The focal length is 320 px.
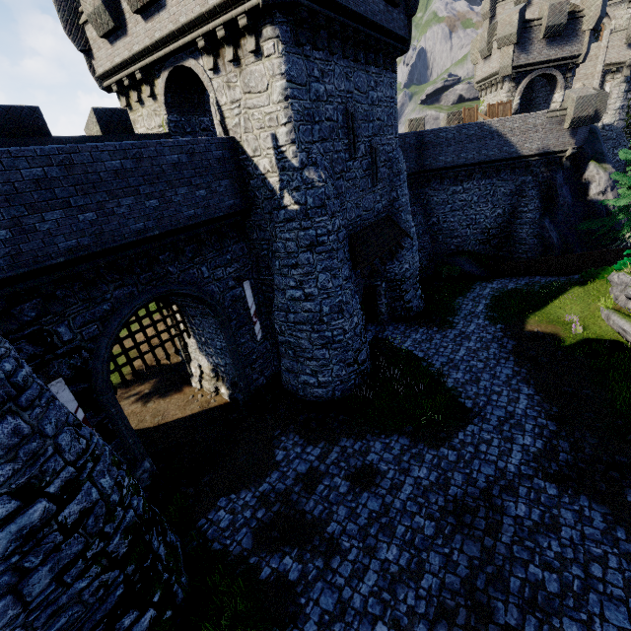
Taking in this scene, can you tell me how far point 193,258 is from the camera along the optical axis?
11750 mm

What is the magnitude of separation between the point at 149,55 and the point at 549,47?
89.9 feet

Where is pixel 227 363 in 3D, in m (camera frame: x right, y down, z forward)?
(-4.16, 2.25, 14.86)

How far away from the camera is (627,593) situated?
6961 mm

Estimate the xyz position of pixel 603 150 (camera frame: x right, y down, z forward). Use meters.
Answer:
(22.14, -12.68, 24.22)

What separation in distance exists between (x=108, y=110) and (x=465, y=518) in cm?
1858

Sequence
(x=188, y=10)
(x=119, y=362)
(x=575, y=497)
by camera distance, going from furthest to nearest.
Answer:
(x=119, y=362)
(x=188, y=10)
(x=575, y=497)

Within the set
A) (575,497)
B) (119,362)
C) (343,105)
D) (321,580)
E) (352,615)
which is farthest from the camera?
(119,362)

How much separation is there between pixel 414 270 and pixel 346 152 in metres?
9.32

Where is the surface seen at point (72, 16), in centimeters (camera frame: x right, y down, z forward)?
(-988, -1217, 1283)

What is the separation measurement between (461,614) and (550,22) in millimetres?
33429

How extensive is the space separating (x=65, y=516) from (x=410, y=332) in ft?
53.9

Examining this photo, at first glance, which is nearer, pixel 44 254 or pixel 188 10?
pixel 44 254

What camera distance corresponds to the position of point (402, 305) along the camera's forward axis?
65.6ft

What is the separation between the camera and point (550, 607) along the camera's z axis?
697 centimetres

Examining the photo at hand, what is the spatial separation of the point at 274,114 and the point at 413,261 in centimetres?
1228

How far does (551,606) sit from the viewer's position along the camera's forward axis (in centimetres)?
698

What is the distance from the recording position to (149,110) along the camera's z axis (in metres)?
13.8

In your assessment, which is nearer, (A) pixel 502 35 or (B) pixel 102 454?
(B) pixel 102 454

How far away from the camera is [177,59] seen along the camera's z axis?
460 inches

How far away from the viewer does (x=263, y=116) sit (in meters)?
10.9

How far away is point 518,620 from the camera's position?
6.88 meters

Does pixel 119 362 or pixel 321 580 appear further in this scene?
pixel 119 362
